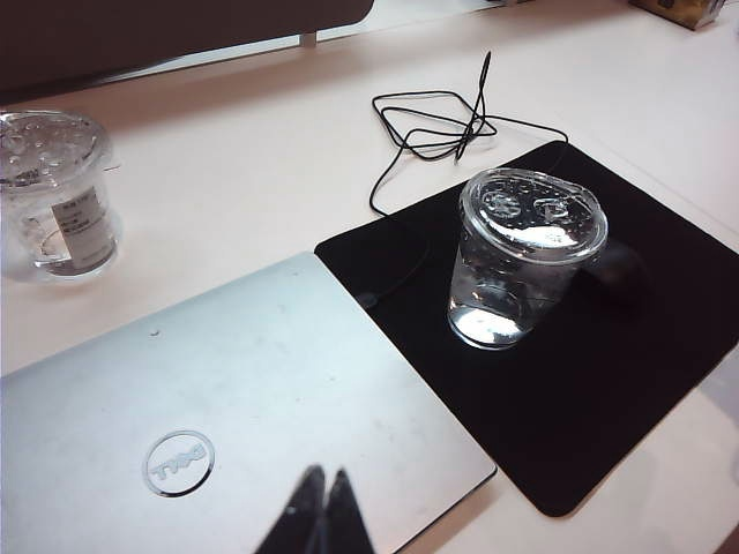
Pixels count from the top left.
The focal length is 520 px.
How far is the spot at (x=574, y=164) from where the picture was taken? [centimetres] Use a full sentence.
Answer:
The distance between the lens and the spot at (x=574, y=164) is 60.7 centimetres.
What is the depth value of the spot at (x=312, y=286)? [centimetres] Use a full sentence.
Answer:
From the lens, the spot at (x=312, y=286) is about 41.8 centimetres away.
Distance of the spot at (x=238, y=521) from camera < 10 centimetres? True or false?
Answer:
False.
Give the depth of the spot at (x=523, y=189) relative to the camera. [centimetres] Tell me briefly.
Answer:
The camera depth at the spot at (x=523, y=189) is 35.5 centimetres.
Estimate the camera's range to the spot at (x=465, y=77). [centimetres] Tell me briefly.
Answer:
The spot at (x=465, y=77) sits 72.6 centimetres from the camera.
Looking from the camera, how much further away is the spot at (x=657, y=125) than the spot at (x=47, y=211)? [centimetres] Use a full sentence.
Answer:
The distance from the camera to the spot at (x=657, y=125) minus the distance to the spot at (x=47, y=211) comes out to 33.8 centimetres.
